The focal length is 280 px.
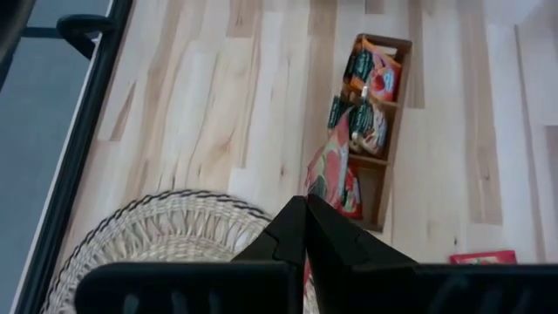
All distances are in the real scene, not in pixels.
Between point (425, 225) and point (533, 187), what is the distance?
0.141 meters

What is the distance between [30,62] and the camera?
157.8cm

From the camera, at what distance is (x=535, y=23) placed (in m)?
0.405

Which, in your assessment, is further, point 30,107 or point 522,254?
point 30,107

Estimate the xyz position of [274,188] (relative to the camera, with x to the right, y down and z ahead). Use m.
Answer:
(-0.009, 0.039, 0.376)

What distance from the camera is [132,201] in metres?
0.388

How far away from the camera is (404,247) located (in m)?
0.341

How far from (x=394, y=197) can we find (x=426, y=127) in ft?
0.350

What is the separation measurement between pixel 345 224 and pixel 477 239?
347 millimetres

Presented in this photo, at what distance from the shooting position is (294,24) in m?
0.442

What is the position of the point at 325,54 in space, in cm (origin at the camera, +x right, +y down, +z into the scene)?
(6.7, -15.7, 42.2)

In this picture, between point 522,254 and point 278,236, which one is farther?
point 522,254

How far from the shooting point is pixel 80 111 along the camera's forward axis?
1.377ft

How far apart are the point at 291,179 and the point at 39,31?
6.715ft

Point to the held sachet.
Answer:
(330,170)

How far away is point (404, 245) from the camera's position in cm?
34.2

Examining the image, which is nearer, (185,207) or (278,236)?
(278,236)

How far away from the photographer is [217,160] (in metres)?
0.395
